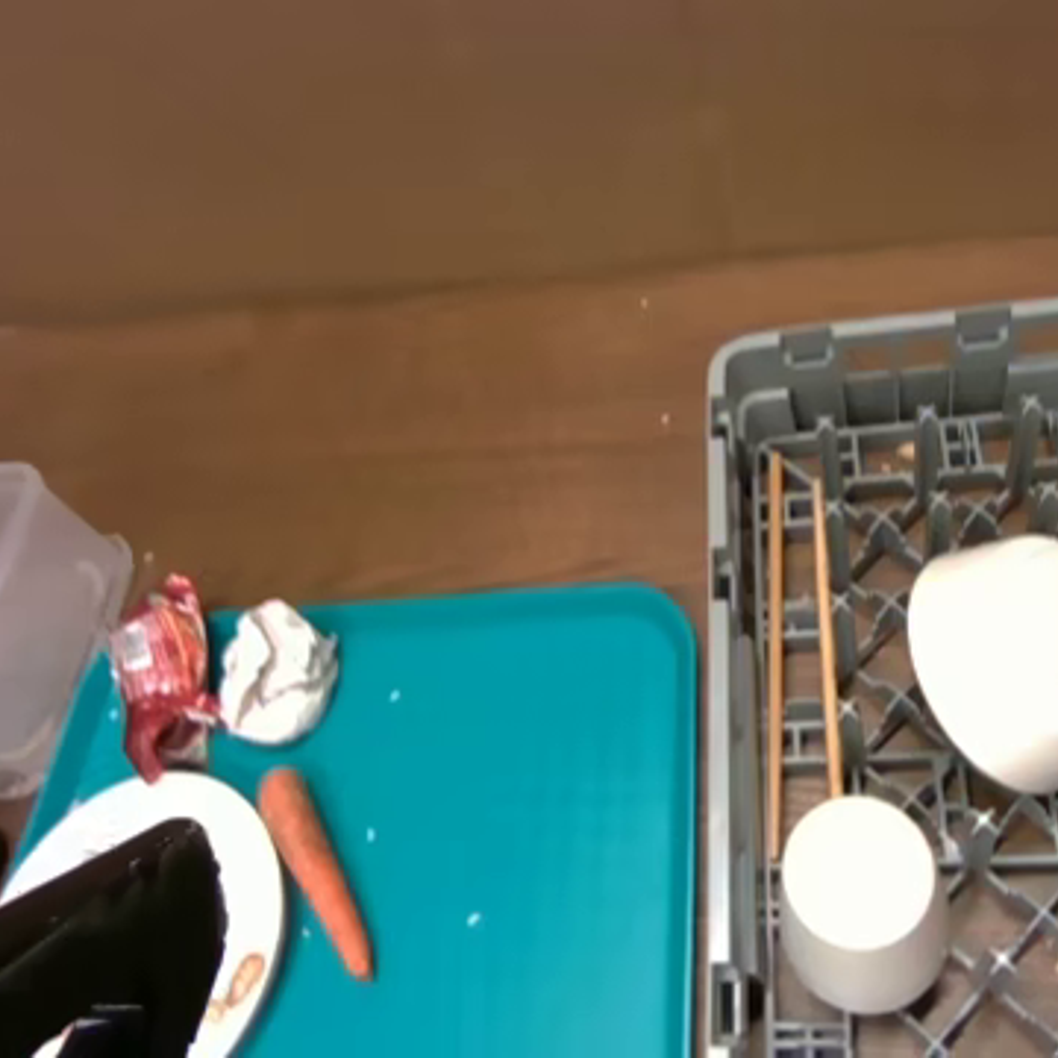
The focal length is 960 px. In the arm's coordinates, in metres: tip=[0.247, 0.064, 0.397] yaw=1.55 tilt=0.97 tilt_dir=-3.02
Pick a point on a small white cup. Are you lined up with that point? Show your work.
Small white cup: at (865, 894)
Going straight down, the gripper lands at: (845, 1038)
Gap right in the image ≈ 0.016 m
Gap up in the image ≈ 0.042 m
Image right, in the arm's axes = (cos(yaw), sin(yaw)) = (cos(1.55), sin(1.55)) = (0.021, 1.000)
Image up, in the arm's axes = (-sin(yaw), cos(yaw)) = (-1.000, 0.021)
Move = gap right × image right + gap up × image up = 0.016 × (0.021, 1.000) + 0.042 × (-1.000, 0.021) = (-0.042, 0.017) m
Target = tip + move = (0.247, 0.064) + (-0.042, 0.017) = (0.205, 0.081) m
Distance to move = √((-0.042)² + 0.017²) = 0.045 m
Lined up (within 0.02 m)? 0.045 ≥ 0.02, so no
